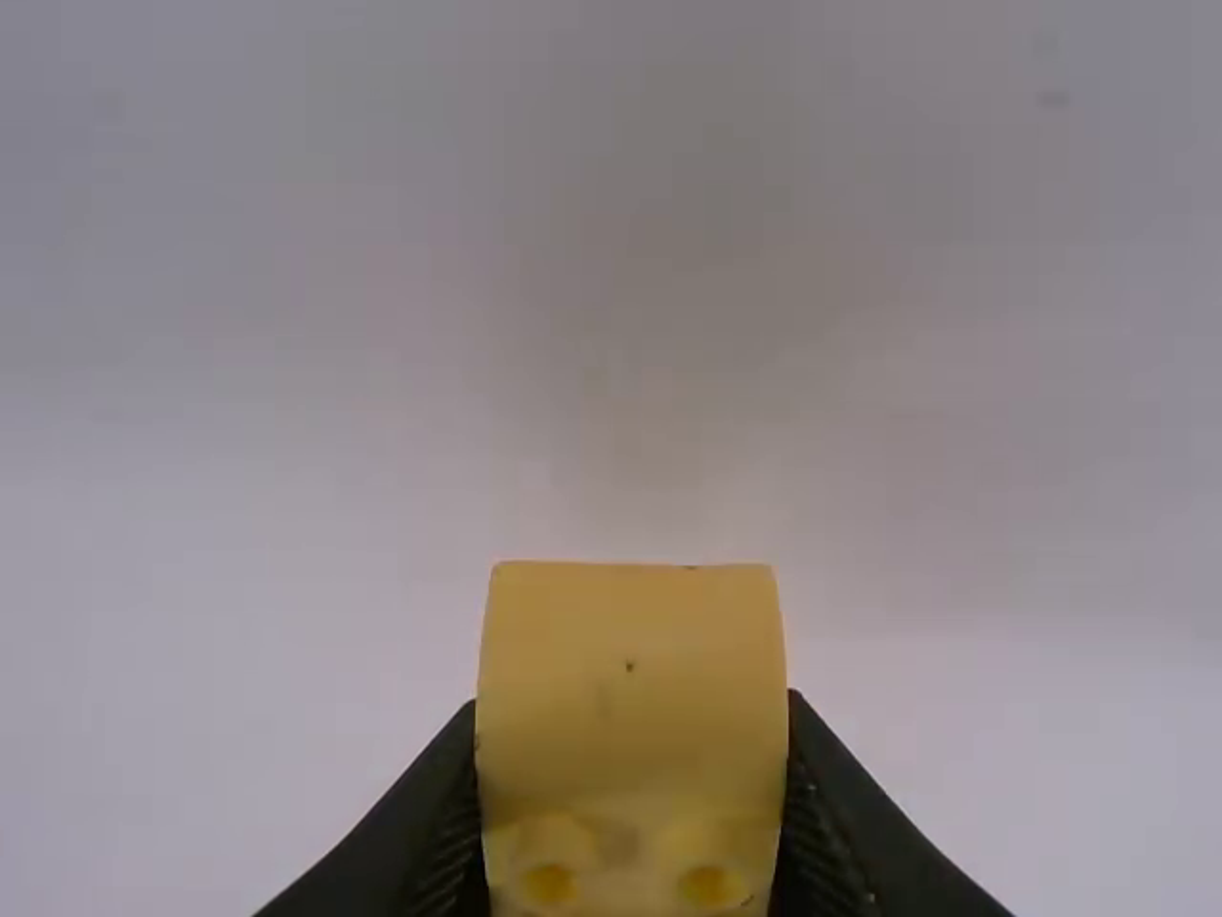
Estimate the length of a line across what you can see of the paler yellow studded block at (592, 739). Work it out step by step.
Real size: about 3.2 cm
Edges: (478, 739), (787, 739)
Apparent size = 787 - 478 = 309 px
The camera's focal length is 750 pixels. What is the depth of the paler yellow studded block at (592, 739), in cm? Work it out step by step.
Distance = focal length * real size / apparent size = 750 * 3.2 / 309 = 7.8 cm
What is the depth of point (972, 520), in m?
0.14
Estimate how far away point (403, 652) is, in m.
0.16
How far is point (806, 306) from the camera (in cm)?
12.0
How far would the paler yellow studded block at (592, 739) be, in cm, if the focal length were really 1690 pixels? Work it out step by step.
Distance = focal length * real size / apparent size = 1690 * 3.2 / 309 = 17.5 cm
